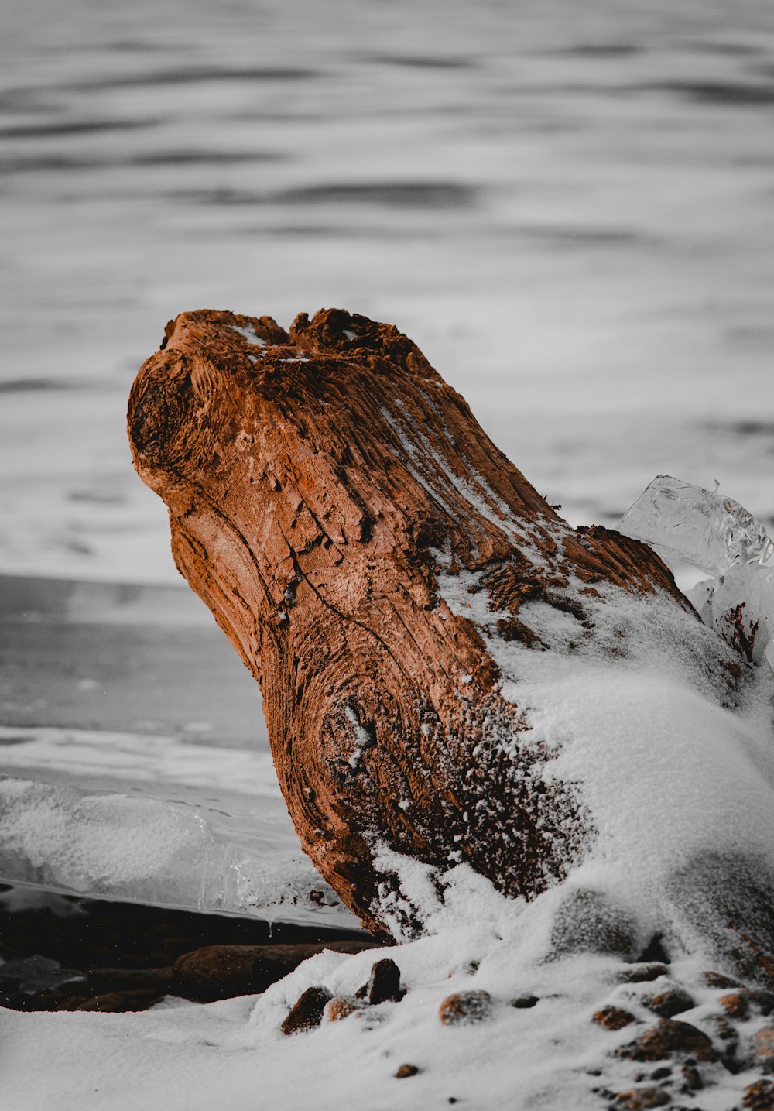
Q: In the real world, how wide is the driftwood log?
[1] 0.49 m
[2] 0.12 m
[3] 0.20 m
[4] 0.31 m
A: 4
Q: What's the overall length of the small rock @ <243, 968>?
[1] 0.10 m
[2] 0.02 m
[3] 0.05 m
[4] 0.20 m
A: 4
Q: Please give distance of the driftwood log @ <364, 590> from the small rock @ <243, 968>.
[1] 0.66 m
[2] 1.02 m
[3] 0.43 m
A: 3
